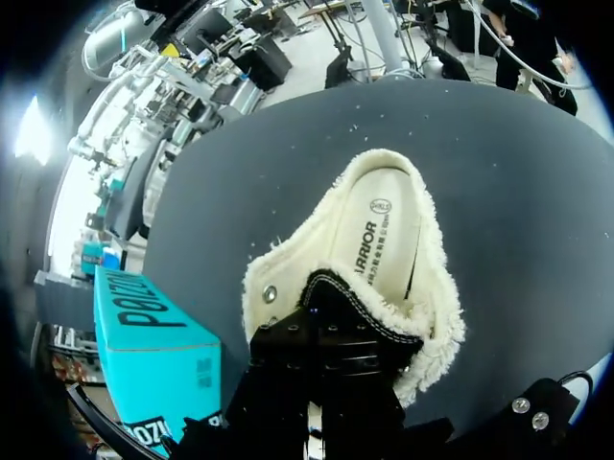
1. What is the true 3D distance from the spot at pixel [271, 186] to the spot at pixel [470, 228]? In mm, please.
about 220 mm
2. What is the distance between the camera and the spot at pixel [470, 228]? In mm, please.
about 135 mm
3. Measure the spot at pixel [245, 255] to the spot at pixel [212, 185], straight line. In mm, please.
about 166 mm
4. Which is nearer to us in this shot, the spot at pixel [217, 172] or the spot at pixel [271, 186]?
the spot at pixel [271, 186]
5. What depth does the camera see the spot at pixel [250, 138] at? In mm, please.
about 297 mm
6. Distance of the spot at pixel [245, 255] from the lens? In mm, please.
about 233 mm
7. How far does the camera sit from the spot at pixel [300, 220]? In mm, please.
about 209 mm
